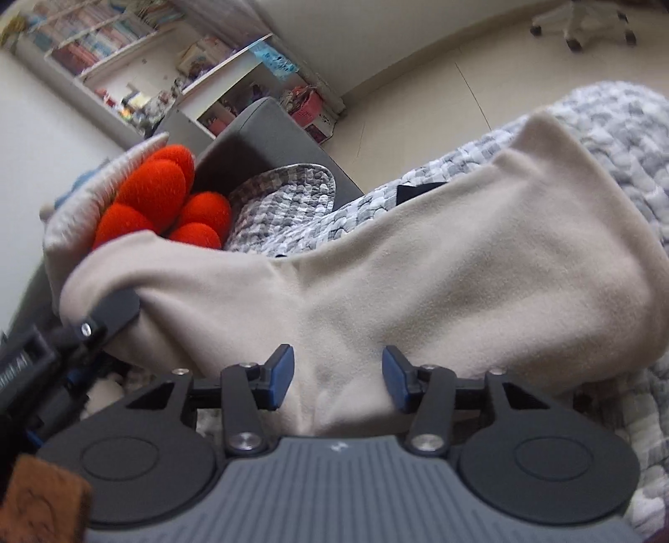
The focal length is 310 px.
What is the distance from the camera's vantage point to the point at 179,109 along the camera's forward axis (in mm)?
921

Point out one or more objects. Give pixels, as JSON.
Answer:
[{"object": "bed cover", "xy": [619, 125]}, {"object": "garment", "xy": [481, 267]}]

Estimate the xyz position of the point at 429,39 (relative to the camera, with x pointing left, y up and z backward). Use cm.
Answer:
(-55.1, 140.6, -137.3)

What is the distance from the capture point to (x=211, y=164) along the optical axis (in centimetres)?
57.2

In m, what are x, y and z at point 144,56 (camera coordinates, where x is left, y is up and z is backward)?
(1.114, 1.282, -1.191)

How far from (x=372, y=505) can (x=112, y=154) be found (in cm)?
149.1

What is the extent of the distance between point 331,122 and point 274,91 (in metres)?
0.441

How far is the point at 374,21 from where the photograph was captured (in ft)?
4.406

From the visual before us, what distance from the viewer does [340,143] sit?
5.402 ft

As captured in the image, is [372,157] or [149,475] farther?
[372,157]

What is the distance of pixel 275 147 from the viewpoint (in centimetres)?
62.0

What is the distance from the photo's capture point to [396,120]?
4.654 feet

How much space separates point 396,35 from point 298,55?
615 millimetres

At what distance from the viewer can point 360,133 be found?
62.13 inches

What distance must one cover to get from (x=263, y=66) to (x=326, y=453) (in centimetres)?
182.8

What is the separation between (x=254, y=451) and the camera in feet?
0.177

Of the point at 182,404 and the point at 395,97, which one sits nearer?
the point at 182,404
